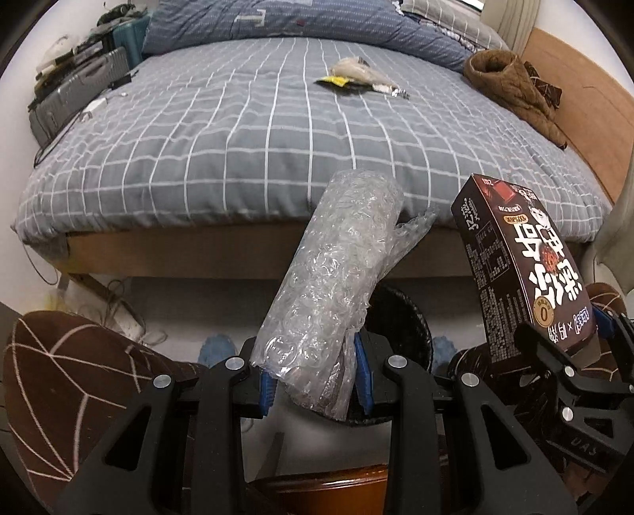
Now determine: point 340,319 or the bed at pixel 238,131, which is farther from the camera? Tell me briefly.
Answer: I think the bed at pixel 238,131.
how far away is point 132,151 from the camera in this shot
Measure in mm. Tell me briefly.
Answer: That's 233 mm.
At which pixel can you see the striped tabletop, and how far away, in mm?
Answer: I'd need a view that shows the striped tabletop, and this one doesn't.
